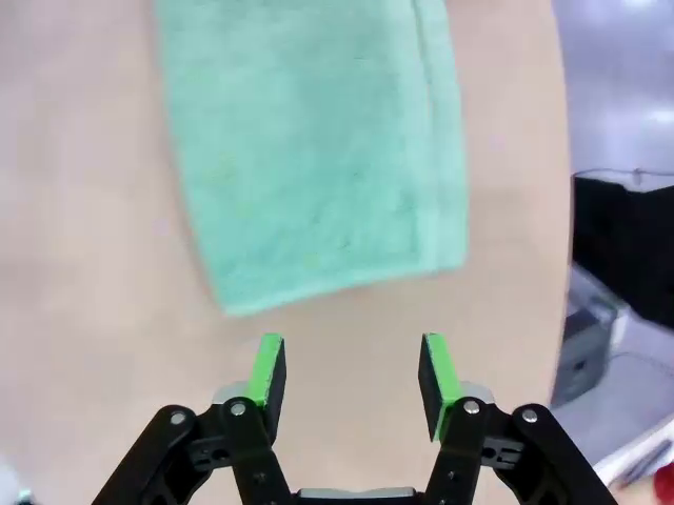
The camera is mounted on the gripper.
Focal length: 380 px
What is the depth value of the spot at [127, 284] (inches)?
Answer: 9.4 inches.
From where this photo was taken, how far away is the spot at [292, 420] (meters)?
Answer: 0.290 meters.
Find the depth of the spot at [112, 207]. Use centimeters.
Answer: 22.1 centimeters.
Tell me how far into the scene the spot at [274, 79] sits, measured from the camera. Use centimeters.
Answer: 21.6 centimeters.
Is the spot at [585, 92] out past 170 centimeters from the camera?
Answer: Nope.
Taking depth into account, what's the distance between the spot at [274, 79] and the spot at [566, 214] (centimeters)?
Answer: 25.1 centimeters.
